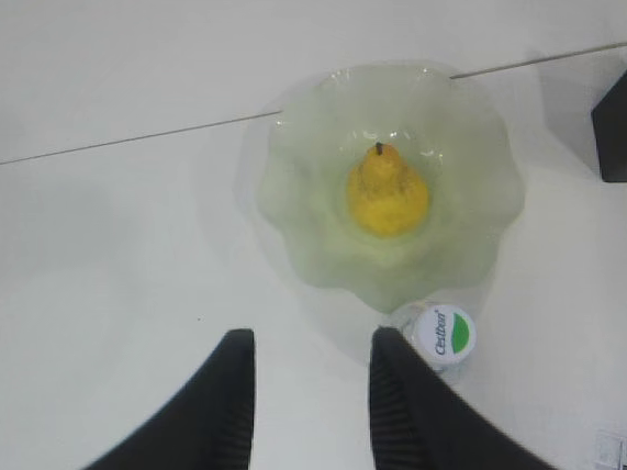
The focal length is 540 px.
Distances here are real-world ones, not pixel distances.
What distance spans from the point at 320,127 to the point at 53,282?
0.946 feet

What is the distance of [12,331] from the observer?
49.2cm

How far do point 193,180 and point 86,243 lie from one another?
0.117m

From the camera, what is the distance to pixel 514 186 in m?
0.493

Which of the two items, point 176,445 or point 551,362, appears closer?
point 176,445

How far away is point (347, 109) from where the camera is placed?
513 millimetres

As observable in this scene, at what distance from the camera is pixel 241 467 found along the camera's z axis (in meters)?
0.101

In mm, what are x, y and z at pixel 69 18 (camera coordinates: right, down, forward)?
(-263, -234, 579)

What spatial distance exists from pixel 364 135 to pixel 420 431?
0.453 meters

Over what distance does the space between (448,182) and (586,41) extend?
201mm

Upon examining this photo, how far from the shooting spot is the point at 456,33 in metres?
0.542

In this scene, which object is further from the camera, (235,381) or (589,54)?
(589,54)

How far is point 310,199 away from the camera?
1.643ft

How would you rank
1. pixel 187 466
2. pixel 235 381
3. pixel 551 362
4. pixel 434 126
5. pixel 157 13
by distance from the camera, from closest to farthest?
pixel 187 466, pixel 235 381, pixel 551 362, pixel 434 126, pixel 157 13

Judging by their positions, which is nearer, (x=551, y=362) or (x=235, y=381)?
(x=235, y=381)

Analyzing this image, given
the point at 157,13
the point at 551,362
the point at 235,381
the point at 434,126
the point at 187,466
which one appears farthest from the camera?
the point at 157,13

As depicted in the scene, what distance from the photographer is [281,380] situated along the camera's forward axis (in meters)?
0.464

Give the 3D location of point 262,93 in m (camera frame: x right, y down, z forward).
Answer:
(-0.051, -0.142, 0.539)

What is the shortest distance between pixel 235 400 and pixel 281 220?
0.409 metres

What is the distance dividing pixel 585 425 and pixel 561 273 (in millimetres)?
122

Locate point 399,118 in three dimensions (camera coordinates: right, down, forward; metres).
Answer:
(0.081, -0.111, 0.513)

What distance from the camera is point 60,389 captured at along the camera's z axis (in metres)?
0.475

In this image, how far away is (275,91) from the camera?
1.766ft
